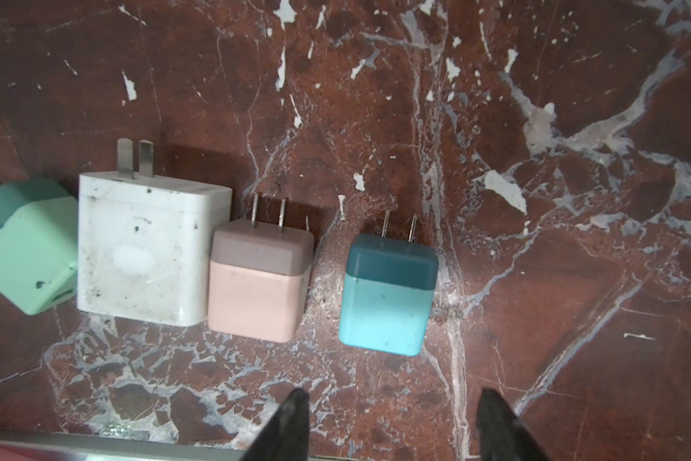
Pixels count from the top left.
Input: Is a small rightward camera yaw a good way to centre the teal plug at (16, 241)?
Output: no
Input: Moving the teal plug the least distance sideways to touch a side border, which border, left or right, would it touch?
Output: left
